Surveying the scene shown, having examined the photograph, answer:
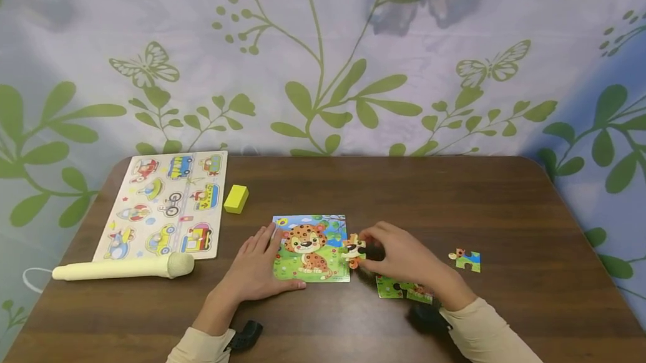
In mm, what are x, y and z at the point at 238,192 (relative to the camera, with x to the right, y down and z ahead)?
(-177, 25, 607)

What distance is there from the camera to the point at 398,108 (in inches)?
23.73

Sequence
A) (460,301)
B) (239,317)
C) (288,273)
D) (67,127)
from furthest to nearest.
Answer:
(67,127), (288,273), (239,317), (460,301)

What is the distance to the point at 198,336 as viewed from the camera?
0.388 m

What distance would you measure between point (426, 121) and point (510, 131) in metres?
0.196

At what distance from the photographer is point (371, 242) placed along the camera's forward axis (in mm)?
512

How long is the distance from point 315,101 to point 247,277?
0.375m

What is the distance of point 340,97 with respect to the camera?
0.569m

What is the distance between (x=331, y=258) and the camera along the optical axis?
0.541 m

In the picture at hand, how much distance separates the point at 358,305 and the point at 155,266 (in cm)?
35.0

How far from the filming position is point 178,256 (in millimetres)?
491

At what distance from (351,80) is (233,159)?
34.9 cm

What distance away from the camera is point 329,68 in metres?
0.511

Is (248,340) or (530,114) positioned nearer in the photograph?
(248,340)

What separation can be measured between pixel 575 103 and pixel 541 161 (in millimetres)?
190

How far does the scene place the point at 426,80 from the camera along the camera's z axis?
54.5 cm

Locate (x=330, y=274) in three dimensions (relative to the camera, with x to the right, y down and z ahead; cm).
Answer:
(1.3, 18.5, 51.9)

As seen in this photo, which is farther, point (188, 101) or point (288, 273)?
point (188, 101)

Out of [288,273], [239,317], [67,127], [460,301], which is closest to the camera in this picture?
[460,301]

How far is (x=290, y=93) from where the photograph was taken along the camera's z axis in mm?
568

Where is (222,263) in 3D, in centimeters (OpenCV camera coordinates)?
(-18.9, 16.9, 53.9)

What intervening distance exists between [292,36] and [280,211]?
358 millimetres

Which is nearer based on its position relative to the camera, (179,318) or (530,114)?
(179,318)
